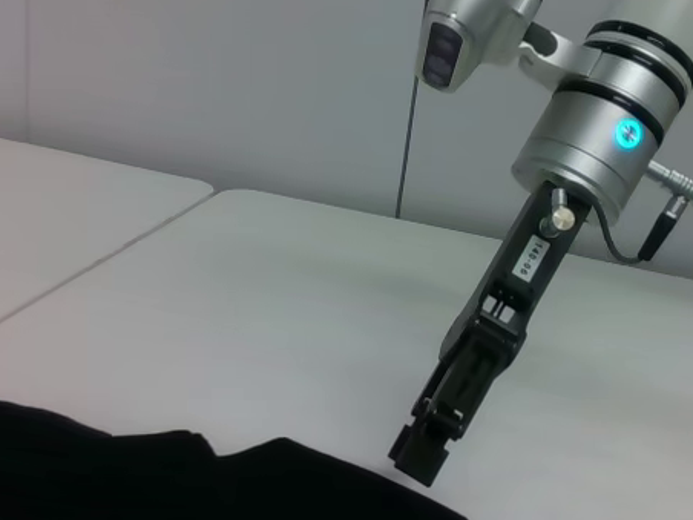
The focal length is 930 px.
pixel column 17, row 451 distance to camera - 17.3 inches
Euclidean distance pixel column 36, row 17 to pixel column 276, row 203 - 11.6 inches
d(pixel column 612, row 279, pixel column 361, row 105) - 10.7 inches
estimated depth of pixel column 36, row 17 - 35.0 inches
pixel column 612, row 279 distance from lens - 29.8 inches
